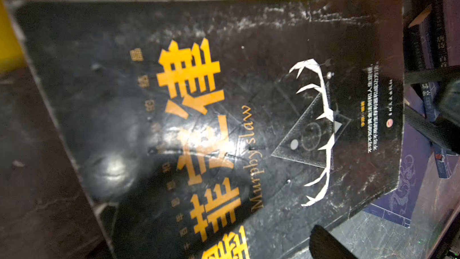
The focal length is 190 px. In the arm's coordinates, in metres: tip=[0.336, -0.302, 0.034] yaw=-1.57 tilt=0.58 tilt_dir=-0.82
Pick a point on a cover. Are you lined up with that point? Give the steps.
Cover: pixel (225, 110)
Spot straight below the gripper: (216, 239)
Error right in the image ≈ 0.001 m
Error up in the image ≈ 0.059 m
Image right, in the arm's axes = (cos(yaw), sin(yaw)) = (cos(-1.57), sin(-1.57)) = (0.001, -1.000)
Image up, in the arm's axes = (-sin(yaw), cos(yaw)) = (1.000, 0.001)
Move = error right × image right + error up × image up = 0.001 × (0.001, -1.000) + 0.059 × (1.000, 0.001) = (0.059, -0.001) m
Goal = tip + move = (0.336, -0.302) + (0.059, -0.001) = (0.395, -0.303) m
Length of the move = √(0.059² + (-0.001)²) = 0.059 m
Lined up (within 0.02 m)? 0.059 ≥ 0.02, so no
